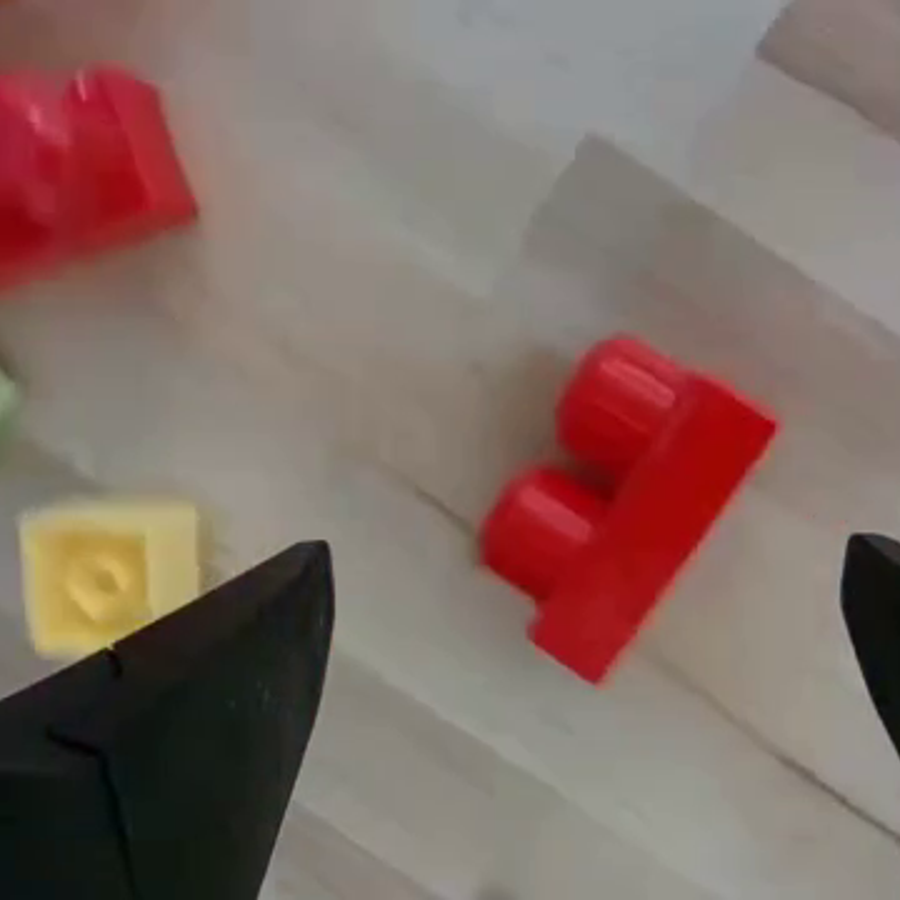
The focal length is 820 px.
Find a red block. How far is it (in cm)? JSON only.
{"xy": [588, 538], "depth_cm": 15.7}
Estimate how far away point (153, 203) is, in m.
0.17
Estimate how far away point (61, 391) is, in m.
0.20
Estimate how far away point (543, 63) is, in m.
0.17
